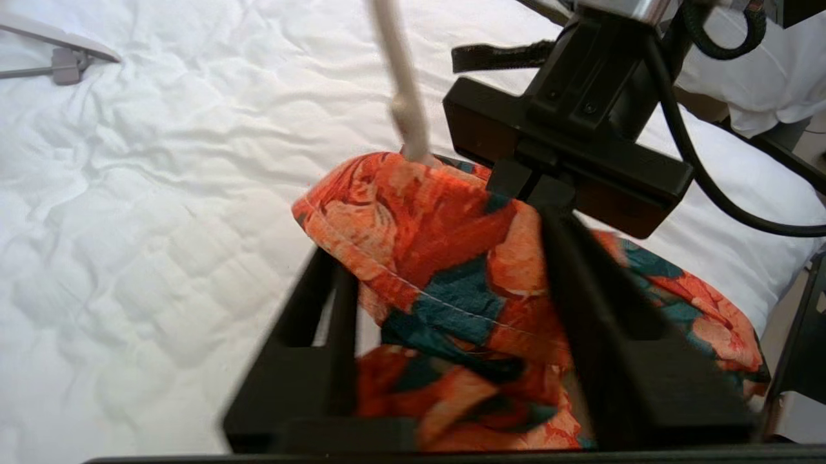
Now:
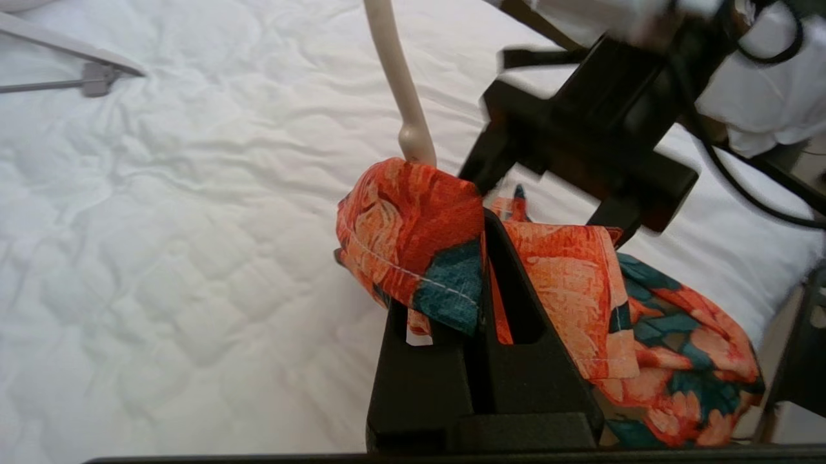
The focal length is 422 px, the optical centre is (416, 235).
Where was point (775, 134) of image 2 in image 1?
[778, 112]
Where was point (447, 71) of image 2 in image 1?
[438, 52]
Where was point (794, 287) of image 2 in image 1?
[798, 272]
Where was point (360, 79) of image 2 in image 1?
[347, 62]
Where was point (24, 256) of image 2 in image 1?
out of view
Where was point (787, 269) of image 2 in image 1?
[792, 254]
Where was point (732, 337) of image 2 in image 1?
[735, 325]
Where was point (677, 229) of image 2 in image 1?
[679, 215]
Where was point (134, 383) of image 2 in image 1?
[114, 386]
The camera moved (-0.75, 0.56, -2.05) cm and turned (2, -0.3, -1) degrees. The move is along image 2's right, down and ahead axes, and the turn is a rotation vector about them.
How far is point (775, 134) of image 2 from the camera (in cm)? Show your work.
Same point in image 1: (778, 112)
Lens distortion: small
Corrected for the turn = (778, 112) rotated by (-2, 0.3, 1) degrees = (780, 134)
Shift in x = 780 - 775 = 5 px, too small to triangulate
Depth: about 92.4 cm
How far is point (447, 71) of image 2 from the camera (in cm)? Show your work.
Same point in image 1: (438, 52)
Lens distortion: small
Corrected for the turn = (438, 52) rotated by (-2, 0.3, 1) degrees = (443, 70)
Shift in x = 443 - 447 = -4 px, too small to triangulate
Depth: about 61.1 cm
